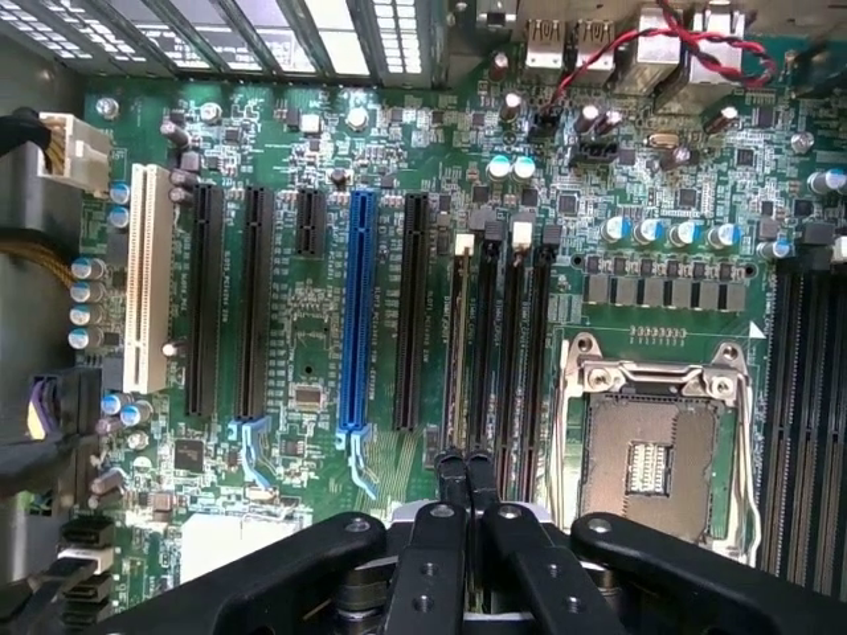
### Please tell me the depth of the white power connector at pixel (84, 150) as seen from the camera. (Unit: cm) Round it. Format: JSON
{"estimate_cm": 19}

